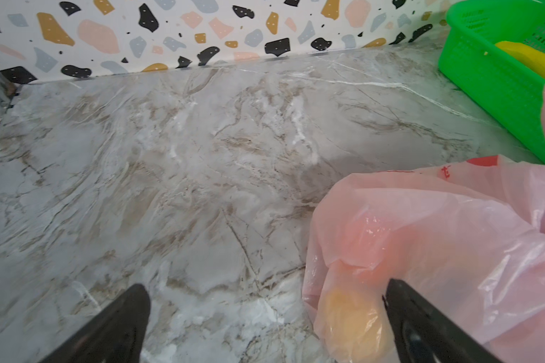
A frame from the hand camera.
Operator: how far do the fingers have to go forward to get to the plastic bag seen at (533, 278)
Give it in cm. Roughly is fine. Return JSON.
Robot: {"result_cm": 4}
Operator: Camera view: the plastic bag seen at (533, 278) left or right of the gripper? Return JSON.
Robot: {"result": "right"}
